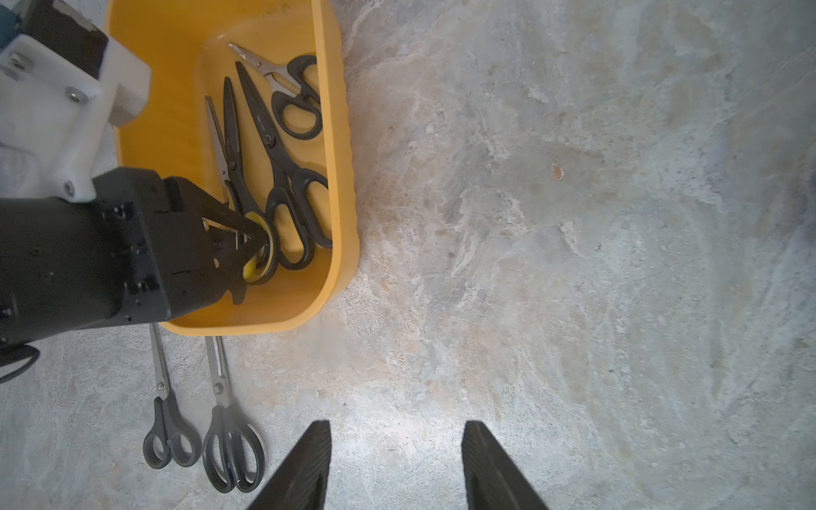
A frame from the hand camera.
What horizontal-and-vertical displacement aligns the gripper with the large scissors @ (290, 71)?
Go 3.5 in to the left and 4.7 in up.
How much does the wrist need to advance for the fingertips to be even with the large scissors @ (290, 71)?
8.5 in from the fingertips.
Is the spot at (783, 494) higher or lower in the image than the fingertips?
The spot at (783, 494) is lower in the image.
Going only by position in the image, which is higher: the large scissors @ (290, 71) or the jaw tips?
The large scissors @ (290, 71) is higher in the image.
